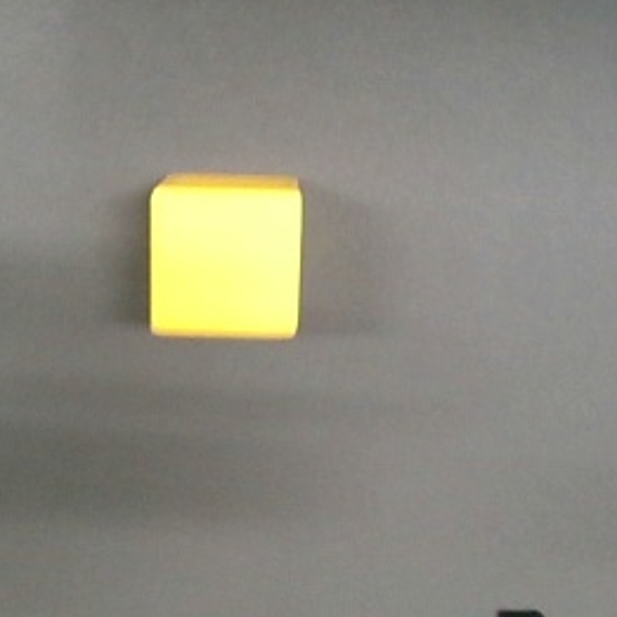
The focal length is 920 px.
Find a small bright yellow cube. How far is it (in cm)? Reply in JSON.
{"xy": [228, 232], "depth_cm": 30.2}
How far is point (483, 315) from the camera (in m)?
0.36
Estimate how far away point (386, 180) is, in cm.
34.7
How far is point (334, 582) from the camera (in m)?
0.39
